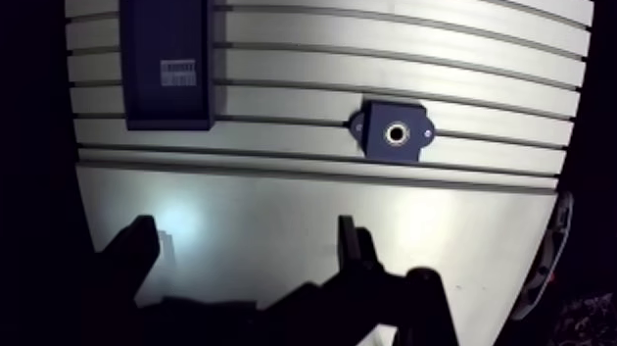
Prompt: Looking at this photo, what's the depth of the spot at (409, 156)? Give it in millimeters.
Response: 494 mm

Prompt: Depth to the smooth plate @ (280, 197), please. Give it in millimeters.
Response: 539 mm

Prompt: Is the spot at (580, 29) or the spot at (467, 310) the nearer one?
Response: the spot at (580, 29)

Prompt: Report the depth value at the spot at (238, 210). Give it in millimeters.
Response: 548 mm

Prompt: In this picture, how far from the camera is the spot at (461, 158)? Give it in millimeters.
Response: 520 mm

Prompt: What depth would a depth sensor at the camera report for the spot at (180, 150)? Give it in millimeters.
Response: 527 mm

